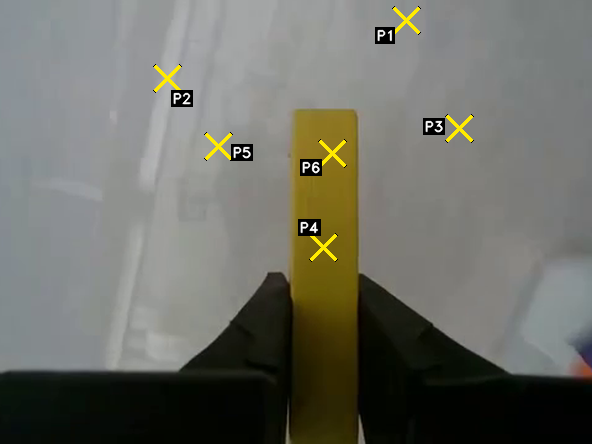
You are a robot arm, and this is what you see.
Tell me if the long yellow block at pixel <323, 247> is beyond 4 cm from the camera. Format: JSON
{"answer": true}
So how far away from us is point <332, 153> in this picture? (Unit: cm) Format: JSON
{"answer_cm": 9.1}
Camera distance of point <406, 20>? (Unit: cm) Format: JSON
{"answer_cm": 24.5}
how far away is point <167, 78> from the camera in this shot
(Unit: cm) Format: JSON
{"answer_cm": 23.4}
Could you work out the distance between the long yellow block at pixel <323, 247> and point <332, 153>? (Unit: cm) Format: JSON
{"answer_cm": 2.1}
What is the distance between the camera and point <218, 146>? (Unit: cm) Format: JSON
{"answer_cm": 24.5}
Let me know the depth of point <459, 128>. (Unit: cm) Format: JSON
{"answer_cm": 26.2}
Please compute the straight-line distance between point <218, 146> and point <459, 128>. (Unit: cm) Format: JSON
{"answer_cm": 15.3}
